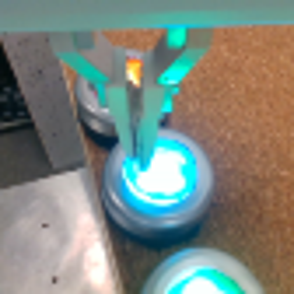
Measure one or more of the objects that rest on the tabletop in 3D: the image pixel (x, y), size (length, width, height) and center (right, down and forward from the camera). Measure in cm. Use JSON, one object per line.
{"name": "round silver push light", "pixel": [162, 201], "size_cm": [6.6, 5.8, 4.3], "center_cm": [0.8, 2.9, 23.0]}

